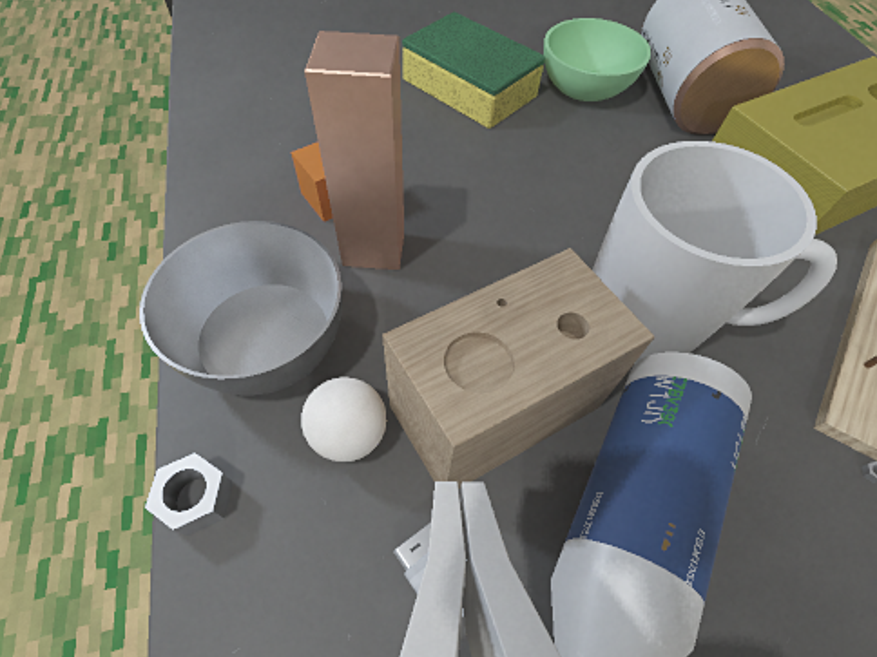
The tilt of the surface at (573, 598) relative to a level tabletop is 60 degrees.
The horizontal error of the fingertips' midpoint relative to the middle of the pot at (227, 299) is 6.6 inches.
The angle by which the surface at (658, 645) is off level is 33 degrees.
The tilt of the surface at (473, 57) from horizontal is 0 degrees.
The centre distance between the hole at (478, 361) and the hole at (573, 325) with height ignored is 1.8 inches.
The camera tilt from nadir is 34 degrees.
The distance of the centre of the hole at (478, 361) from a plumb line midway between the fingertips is 3.0 inches.
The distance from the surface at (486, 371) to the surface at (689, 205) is 6.6 inches.
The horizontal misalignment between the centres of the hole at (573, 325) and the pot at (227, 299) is 6.5 inches.
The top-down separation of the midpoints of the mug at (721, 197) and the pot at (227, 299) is 9.2 inches.
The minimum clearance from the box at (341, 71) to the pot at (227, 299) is 0.8 inches.
